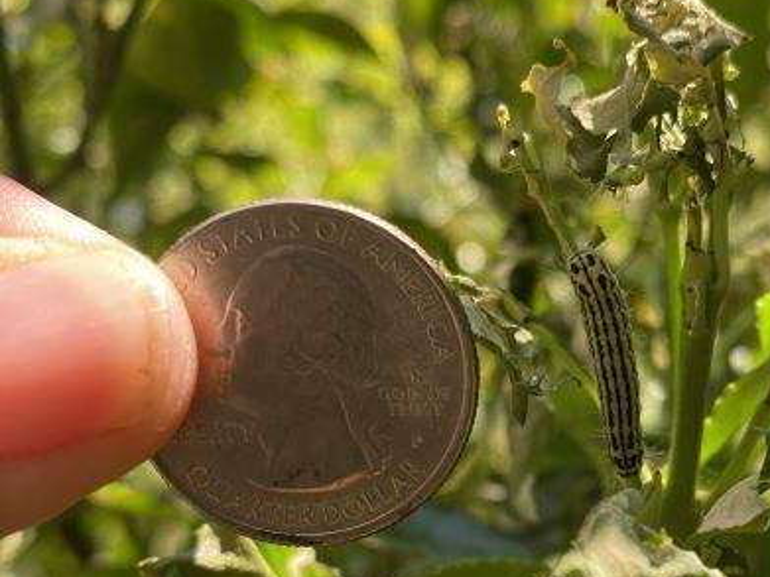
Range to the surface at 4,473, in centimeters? 17.2 cm
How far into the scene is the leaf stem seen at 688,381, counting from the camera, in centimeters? 16.9 cm
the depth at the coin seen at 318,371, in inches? 7.0 in
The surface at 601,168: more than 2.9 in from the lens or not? yes
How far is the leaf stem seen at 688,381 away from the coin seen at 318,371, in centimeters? 2.9 cm
